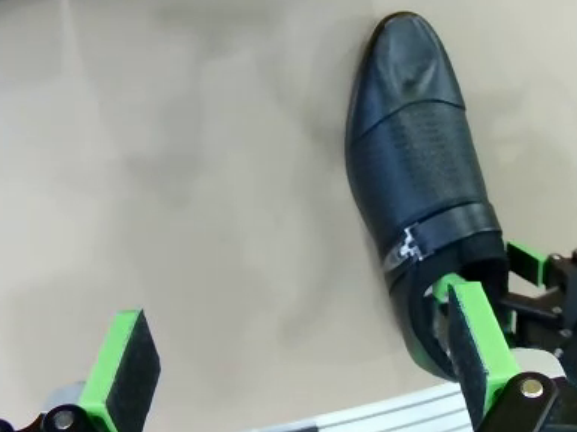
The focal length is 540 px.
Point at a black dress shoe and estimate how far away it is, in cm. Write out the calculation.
Pixel: (416, 182)
Edge pixels: (361, 213), (481, 178)
Size in pixels = √((481 − 361)² + (213 − 178)²) = 125 px
Physical size ≈ 9.0 cm
Depth = focal length × physical size / size in pixels = 540 × 9.0 / 125 = 38.9 cm
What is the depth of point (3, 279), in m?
0.39
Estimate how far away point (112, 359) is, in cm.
11.3
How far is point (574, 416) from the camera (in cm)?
8.6
